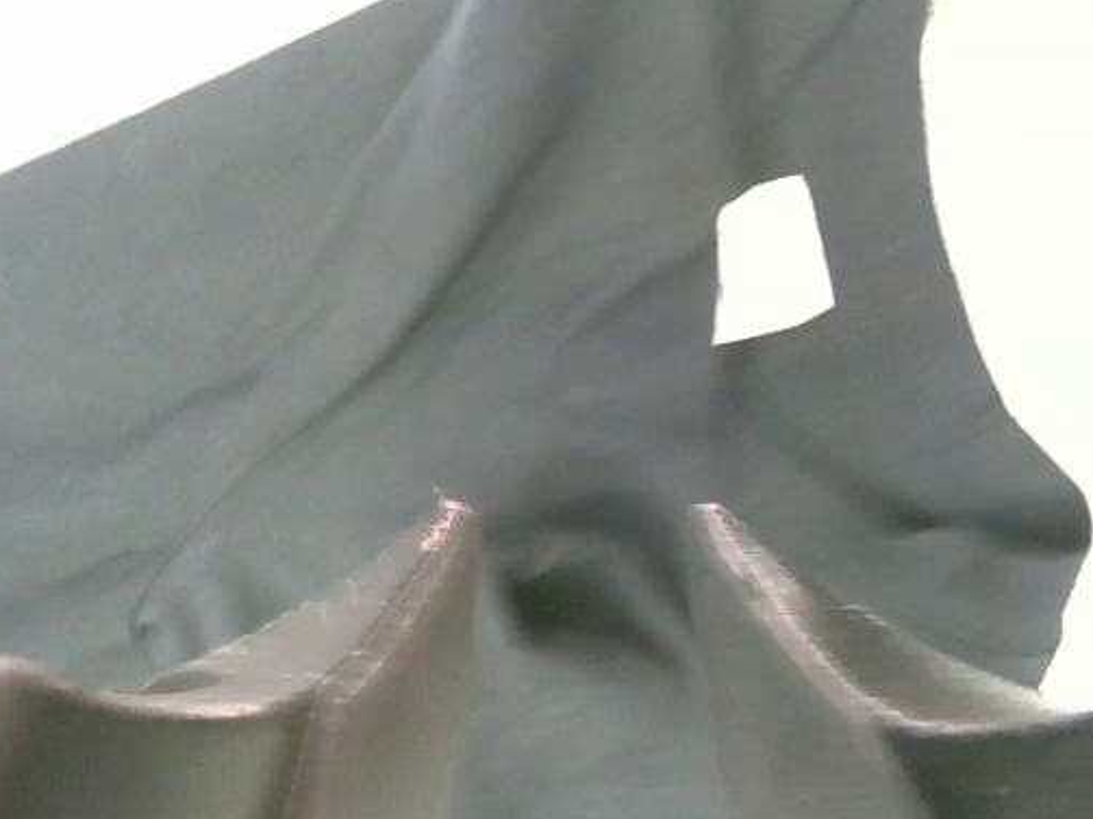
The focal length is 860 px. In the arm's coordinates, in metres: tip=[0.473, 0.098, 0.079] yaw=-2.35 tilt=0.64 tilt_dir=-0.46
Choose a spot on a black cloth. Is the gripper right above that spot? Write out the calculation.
Black cloth: at (383, 268)
Spot straight below the gripper: (638, 431)
Gap right in the picture ≈ -0.063 m
Gap up in the picture ≈ 0.038 m
Picture right, in the arm's axes = (cos(yaw), sin(yaw)) = (cos(-2.35), sin(-2.35)) = (-0.703, -0.711)
Picture up, in the arm's axes = (-sin(yaw), cos(yaw)) = (0.711, -0.703)
Move = gap right · picture right + gap up · picture up = -0.063 · (-0.703, -0.711) + 0.038 · (0.711, -0.703) = (0.071, 0.018) m
Target = tip + move = (0.473, 0.098) + (0.071, 0.018) = (0.544, 0.116) m
Distance to move = √(0.071² + 0.018²) = 0.073 m
Lined up (within 0.02 m)? 0.073 ≥ 0.02, so no
